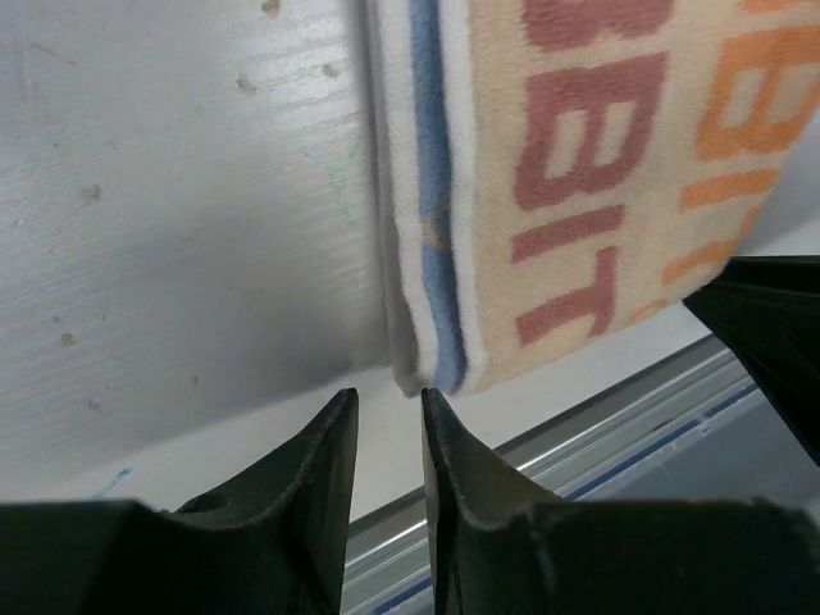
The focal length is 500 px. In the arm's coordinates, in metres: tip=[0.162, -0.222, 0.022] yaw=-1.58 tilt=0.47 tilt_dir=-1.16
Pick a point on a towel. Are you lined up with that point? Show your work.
Towel: pixel (582, 153)
Going straight down, the gripper lands at: (371, 360)
Offset right in the picture ≈ 0.052 m
Offset up in the picture ≈ 0.065 m
Picture right, in the arm's axes = (cos(yaw), sin(yaw)) = (cos(-1.58), sin(-1.58)) = (-0.009, -1.000)
Picture up, in the arm's axes = (-sin(yaw), cos(yaw)) = (1.000, -0.009)
Move = offset right × picture right + offset up × picture up = 0.052 × (-0.009, -1.000) + 0.065 × (1.000, -0.009) = (0.065, -0.053) m
Target = tip + move = (0.162, -0.222) + (0.065, -0.053) = (0.227, -0.275) m
Length of the move = √(0.065² + (-0.053)²) = 0.084 m
Lined up (within 0.02 m)? 0.084 ≥ 0.02, so no
